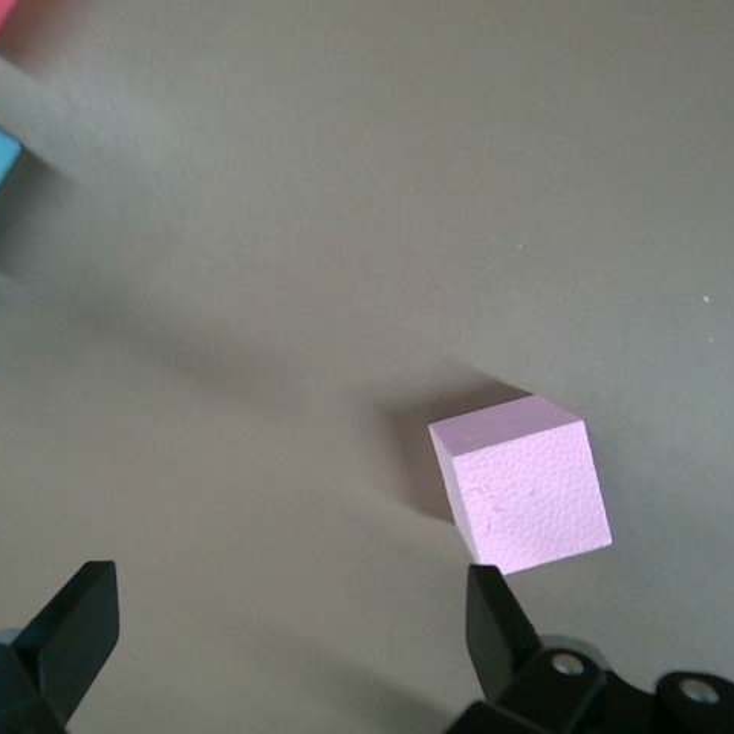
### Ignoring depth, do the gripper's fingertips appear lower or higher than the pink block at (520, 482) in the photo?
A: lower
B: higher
A: lower

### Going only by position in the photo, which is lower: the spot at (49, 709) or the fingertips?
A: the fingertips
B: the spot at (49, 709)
B: the spot at (49, 709)

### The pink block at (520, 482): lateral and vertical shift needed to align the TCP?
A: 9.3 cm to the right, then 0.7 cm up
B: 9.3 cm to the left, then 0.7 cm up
A: 9.3 cm to the right, then 0.7 cm up

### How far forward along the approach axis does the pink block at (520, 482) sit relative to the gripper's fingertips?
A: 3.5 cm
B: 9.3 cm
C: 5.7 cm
B: 9.3 cm

